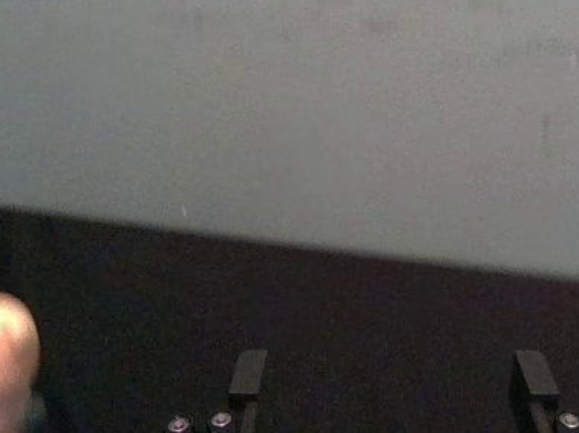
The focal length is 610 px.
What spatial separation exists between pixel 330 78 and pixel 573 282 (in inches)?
8.48

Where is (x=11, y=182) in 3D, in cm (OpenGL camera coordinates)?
(-21.4, 2.7, -49.4)

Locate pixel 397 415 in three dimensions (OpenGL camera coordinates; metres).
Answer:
(0.056, -0.102, -0.312)

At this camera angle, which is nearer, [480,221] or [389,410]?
[389,410]

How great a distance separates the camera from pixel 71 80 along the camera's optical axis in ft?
1.43

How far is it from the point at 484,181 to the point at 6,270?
1.060 feet

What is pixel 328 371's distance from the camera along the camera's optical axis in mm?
339

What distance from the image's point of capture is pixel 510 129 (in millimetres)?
371

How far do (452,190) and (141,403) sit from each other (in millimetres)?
231

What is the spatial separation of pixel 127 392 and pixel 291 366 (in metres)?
0.09

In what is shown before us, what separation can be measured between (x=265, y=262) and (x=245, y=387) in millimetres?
276

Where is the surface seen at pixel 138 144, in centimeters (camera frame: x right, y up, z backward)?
(-10.7, 5.2, -44.8)

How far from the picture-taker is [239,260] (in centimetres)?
42.8

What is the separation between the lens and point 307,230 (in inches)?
17.59

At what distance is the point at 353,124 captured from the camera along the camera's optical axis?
39.7cm

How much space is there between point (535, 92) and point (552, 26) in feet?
0.14

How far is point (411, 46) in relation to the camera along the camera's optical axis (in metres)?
0.36

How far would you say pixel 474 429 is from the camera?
0.993 feet

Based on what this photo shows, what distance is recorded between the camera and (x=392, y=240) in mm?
433

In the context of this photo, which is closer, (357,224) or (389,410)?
(389,410)

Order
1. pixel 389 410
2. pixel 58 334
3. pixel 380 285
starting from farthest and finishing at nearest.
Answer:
pixel 380 285
pixel 58 334
pixel 389 410

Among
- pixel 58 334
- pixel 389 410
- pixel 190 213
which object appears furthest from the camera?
pixel 190 213

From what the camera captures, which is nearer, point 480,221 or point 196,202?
point 480,221
